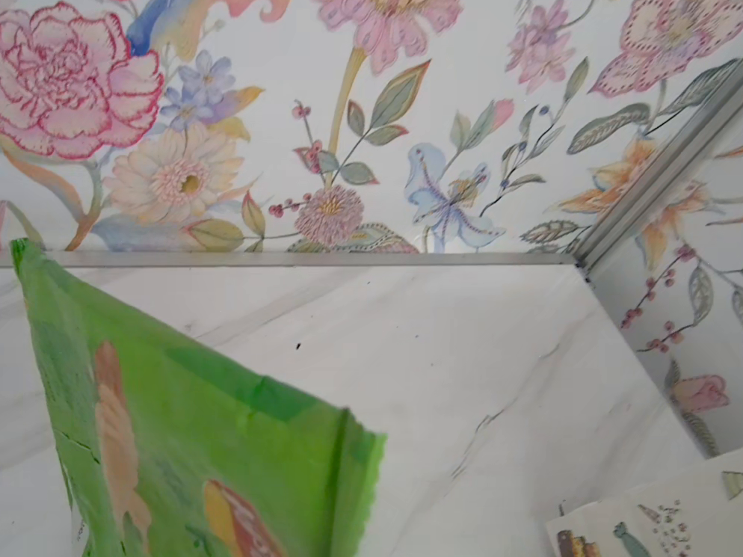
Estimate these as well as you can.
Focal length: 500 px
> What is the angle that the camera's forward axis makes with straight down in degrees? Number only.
49
